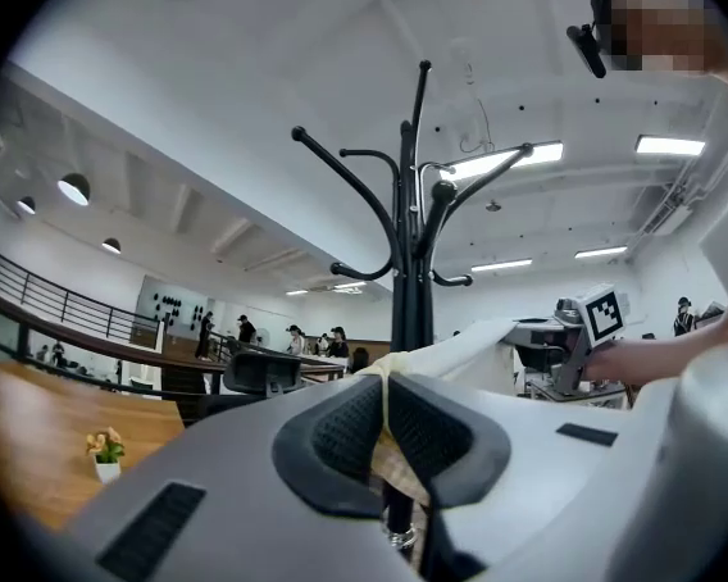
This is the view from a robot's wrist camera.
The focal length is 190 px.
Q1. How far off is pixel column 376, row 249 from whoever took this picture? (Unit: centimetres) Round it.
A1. 292 centimetres, roughly.

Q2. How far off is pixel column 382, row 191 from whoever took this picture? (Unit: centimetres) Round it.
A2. 282 centimetres, roughly.

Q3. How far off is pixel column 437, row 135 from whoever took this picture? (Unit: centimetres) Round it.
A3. 181 centimetres, roughly.

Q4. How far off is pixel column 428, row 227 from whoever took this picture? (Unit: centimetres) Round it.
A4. 17 centimetres, roughly.

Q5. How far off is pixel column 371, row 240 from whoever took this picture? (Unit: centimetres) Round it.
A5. 284 centimetres, roughly.

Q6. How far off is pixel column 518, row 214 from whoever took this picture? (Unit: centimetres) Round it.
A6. 260 centimetres, roughly.

